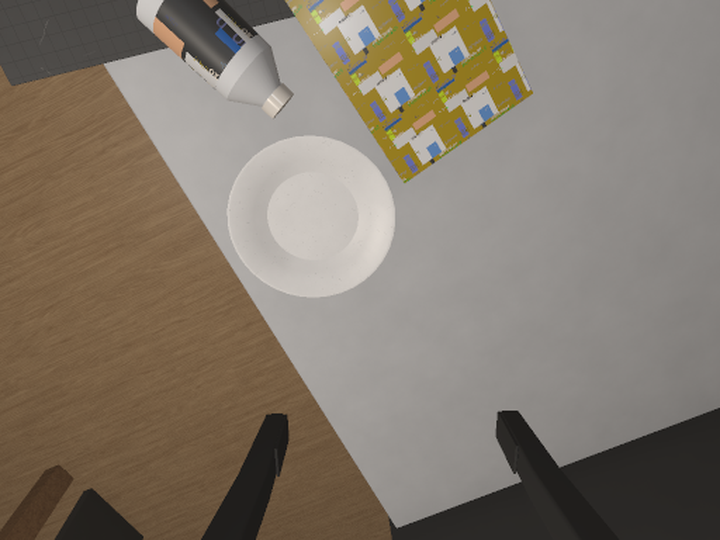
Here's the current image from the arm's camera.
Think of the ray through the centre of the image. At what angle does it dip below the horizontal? About 66°.
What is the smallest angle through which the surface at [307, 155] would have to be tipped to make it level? About 30°.
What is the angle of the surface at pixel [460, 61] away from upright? About 90°.
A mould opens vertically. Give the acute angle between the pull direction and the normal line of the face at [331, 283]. About 31°.
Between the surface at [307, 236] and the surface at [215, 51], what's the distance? About 20 centimeters.
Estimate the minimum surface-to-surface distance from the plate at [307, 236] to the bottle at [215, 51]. About 2 centimeters.
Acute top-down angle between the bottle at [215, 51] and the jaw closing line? About 45°.
